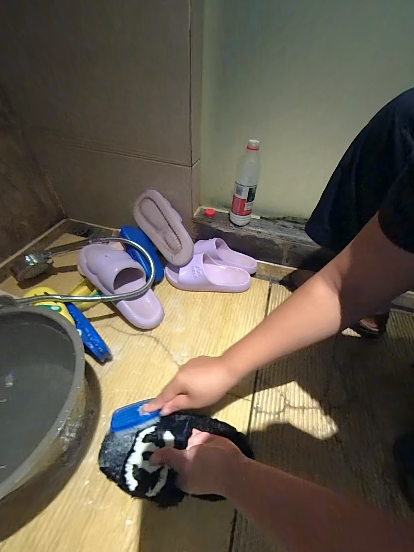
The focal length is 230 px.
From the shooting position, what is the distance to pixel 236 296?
64.2 cm

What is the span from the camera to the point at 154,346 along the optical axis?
52.9 cm

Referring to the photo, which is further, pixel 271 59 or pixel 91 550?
pixel 271 59

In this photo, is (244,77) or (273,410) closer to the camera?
(273,410)

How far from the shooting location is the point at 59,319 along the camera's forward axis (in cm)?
36.9

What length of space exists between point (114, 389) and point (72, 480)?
141mm

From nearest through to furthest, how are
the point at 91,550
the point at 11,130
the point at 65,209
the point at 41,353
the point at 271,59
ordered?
the point at 91,550
the point at 41,353
the point at 271,59
the point at 11,130
the point at 65,209

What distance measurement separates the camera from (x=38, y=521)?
33.4 centimetres

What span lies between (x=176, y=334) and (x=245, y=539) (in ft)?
1.149

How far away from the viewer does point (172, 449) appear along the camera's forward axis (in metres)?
0.333

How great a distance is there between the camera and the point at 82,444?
1.299 feet

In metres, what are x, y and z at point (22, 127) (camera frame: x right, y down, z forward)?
(-0.490, -0.394, 0.607)

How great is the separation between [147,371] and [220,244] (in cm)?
43.8

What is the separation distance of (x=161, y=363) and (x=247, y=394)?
0.193 meters

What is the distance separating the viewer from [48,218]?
814mm

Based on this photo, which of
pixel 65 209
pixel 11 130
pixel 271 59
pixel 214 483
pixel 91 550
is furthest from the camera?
pixel 65 209

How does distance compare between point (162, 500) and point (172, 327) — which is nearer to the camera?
point (162, 500)

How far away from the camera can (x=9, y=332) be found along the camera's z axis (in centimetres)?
40.6

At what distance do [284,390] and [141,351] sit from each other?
0.319m

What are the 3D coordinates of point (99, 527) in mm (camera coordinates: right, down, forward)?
(-157, 364, 332)

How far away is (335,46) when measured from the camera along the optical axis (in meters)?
0.444

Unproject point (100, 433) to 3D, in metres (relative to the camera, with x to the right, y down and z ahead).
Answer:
(-0.191, 0.282, 0.411)

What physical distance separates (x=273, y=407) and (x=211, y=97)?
2.210 feet
